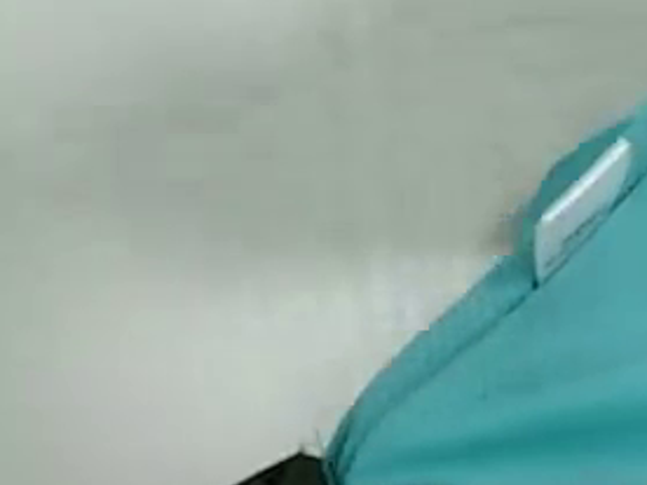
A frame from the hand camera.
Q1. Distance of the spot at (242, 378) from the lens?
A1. 26.1 cm

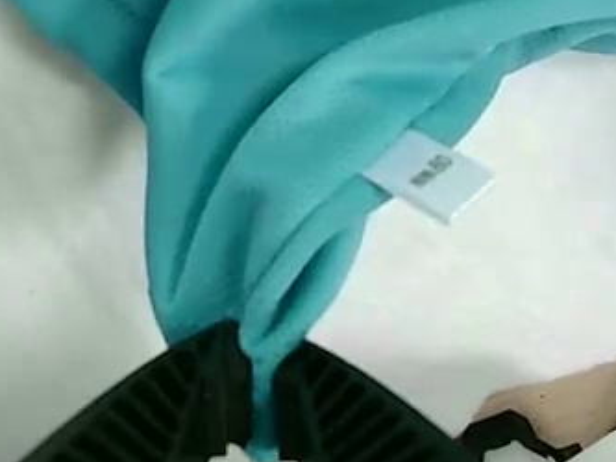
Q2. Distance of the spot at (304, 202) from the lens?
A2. 13.2 cm

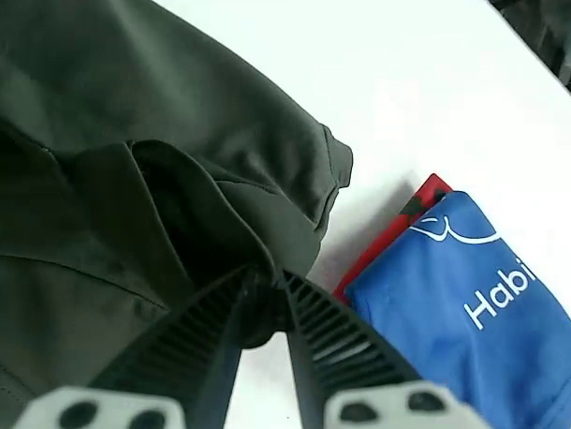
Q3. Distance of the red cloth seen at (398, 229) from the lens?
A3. 27.7 cm

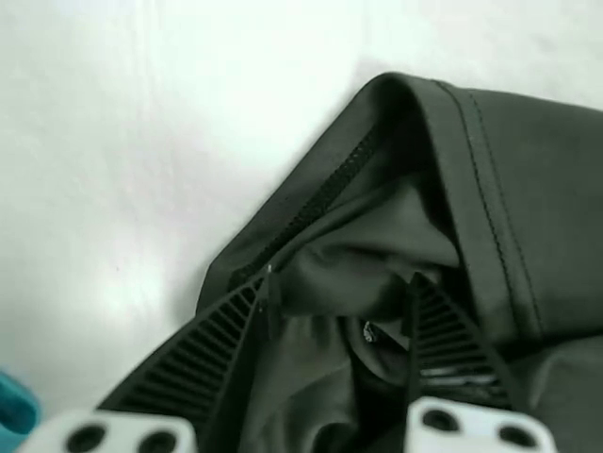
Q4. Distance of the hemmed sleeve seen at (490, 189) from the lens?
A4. 11.4 cm

